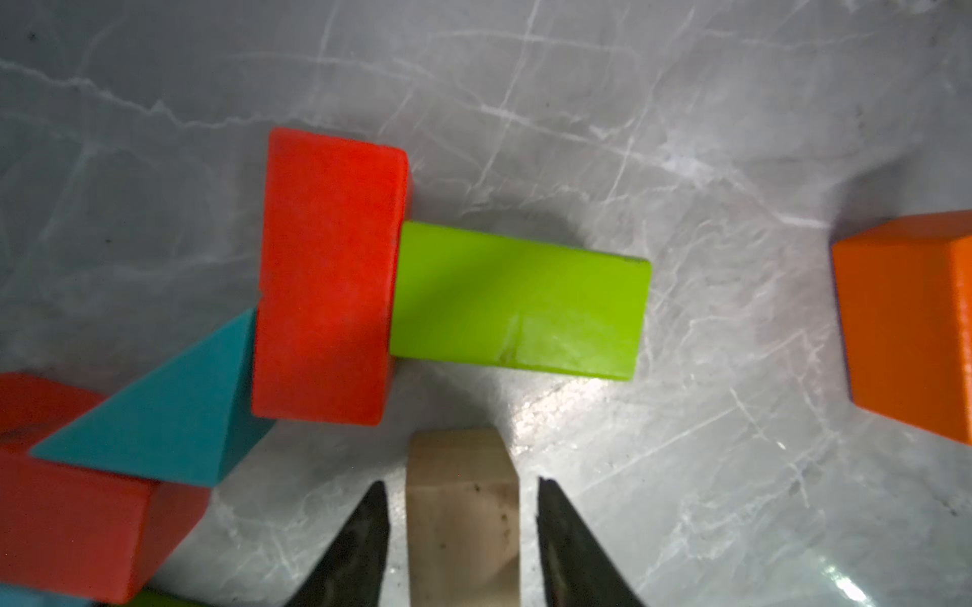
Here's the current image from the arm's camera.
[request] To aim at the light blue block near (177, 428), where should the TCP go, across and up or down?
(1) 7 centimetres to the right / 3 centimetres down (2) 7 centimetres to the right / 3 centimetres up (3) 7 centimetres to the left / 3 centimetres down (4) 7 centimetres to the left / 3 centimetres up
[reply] 4
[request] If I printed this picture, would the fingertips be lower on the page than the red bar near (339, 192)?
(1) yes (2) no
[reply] 1
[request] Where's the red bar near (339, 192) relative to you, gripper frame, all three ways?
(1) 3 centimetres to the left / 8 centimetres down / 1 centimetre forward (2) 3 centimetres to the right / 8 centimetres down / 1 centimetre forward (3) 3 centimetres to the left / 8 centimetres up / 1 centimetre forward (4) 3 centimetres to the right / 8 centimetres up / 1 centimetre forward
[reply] 3
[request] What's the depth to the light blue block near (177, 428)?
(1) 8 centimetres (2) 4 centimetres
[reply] 1
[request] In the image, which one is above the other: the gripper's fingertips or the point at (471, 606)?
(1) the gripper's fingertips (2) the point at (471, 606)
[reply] 1
